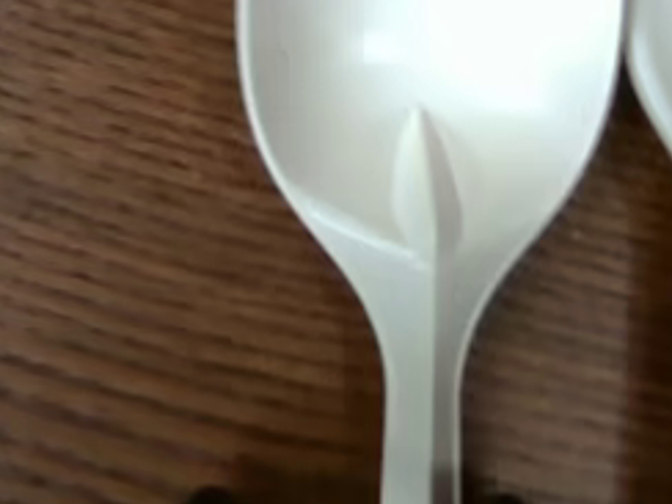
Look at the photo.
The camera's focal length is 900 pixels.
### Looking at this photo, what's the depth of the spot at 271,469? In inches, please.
3.9 inches or so.

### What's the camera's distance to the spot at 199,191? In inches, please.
3.8 inches, roughly.

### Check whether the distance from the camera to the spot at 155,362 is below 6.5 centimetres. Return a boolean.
false

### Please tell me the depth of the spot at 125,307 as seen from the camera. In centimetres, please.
Looks like 9.6 centimetres.

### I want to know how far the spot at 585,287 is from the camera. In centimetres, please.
Roughly 10.0 centimetres from the viewpoint.

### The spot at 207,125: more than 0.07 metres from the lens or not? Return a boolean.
true

